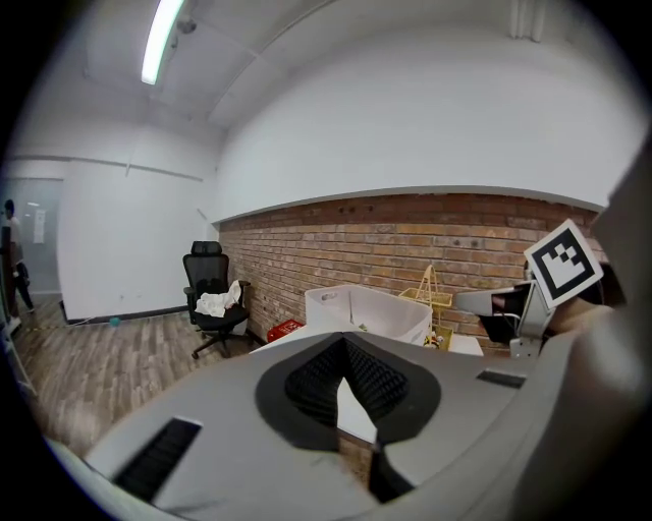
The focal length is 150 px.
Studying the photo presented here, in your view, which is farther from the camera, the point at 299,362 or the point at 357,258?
the point at 357,258

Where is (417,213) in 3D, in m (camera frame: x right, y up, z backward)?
(0.409, 0.220, -0.686)

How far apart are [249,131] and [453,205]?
83.32 inches

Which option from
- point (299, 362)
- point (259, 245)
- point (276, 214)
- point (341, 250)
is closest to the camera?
point (299, 362)

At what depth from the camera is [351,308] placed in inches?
25.67

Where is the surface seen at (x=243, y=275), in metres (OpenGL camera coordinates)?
(-1.015, -0.199, -1.580)

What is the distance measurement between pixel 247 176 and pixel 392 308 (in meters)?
1.662

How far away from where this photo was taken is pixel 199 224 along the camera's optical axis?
6.051ft

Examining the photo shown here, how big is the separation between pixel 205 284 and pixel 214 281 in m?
0.103

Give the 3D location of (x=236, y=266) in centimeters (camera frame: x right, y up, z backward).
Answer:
(-118.0, -10.3, -168.2)

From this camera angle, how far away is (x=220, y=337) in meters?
1.261

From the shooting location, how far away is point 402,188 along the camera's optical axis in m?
0.613

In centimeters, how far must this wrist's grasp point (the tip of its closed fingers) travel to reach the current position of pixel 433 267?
71.4

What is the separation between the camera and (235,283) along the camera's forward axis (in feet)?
4.608

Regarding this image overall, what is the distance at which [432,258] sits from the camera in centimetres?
65.5

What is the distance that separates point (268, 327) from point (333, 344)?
1.553m

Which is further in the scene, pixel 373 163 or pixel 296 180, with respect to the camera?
pixel 296 180

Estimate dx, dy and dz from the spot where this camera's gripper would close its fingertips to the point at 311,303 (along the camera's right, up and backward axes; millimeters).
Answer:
(-81, -96, -371)

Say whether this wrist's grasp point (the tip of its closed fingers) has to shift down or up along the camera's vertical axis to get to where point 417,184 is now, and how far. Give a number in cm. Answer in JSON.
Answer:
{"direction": "up", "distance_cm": 35.9}

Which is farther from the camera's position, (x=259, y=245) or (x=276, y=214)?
(x=259, y=245)

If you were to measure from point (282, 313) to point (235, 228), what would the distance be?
1246 mm

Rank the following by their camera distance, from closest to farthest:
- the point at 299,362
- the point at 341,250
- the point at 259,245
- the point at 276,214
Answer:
the point at 299,362
the point at 341,250
the point at 276,214
the point at 259,245

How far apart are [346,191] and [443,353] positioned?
77.7 centimetres

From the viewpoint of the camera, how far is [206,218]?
191.8cm

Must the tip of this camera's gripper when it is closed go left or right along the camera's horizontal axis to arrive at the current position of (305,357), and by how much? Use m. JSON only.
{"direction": "left", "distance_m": 0.023}

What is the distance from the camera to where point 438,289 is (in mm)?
639

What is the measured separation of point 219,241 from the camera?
2050mm
